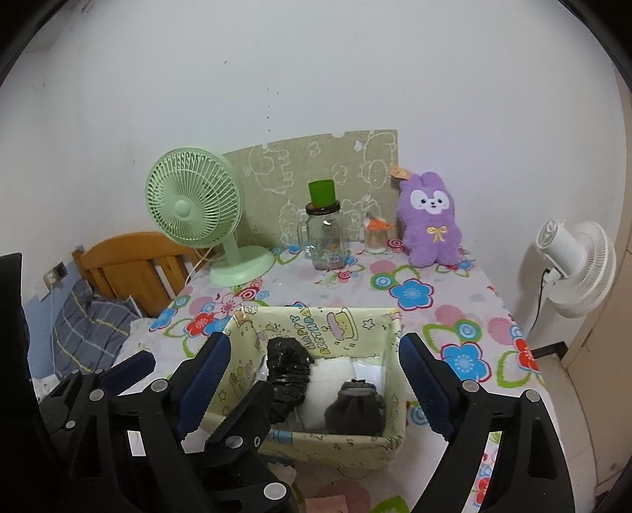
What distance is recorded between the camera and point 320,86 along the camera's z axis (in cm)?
44.2

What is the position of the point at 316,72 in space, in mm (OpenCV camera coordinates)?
(5, -456, 423)

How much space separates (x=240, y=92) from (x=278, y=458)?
0.71 meters

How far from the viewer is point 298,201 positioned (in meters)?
0.61

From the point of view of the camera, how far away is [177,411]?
0.214ft

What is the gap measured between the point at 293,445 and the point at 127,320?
95.2 centimetres

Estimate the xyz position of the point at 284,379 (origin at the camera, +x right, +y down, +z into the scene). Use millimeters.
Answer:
(-31, 114, 236)

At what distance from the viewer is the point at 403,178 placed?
1.661ft

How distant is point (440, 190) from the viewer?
1.558 feet

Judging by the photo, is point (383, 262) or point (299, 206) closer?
point (383, 262)

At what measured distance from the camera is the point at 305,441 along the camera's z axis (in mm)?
147

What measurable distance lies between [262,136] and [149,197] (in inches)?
11.99

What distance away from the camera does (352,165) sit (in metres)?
0.54

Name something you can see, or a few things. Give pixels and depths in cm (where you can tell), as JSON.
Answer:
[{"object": "pale yellow cartoon-print fabric box", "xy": [245, 357], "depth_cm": 28.7}, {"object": "black crinkled roll", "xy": [286, 365], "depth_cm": 24.9}, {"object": "white fan", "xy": [573, 268]}, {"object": "purple plush rabbit", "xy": [431, 221], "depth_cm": 45.6}, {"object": "white folded cloth", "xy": [328, 379], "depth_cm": 25.8}, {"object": "dark grey pouch", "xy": [356, 407], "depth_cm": 19.9}]

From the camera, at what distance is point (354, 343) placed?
28.1cm

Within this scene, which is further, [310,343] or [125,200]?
[125,200]

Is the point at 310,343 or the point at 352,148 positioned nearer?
the point at 310,343

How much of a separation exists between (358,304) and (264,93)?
52.6 centimetres
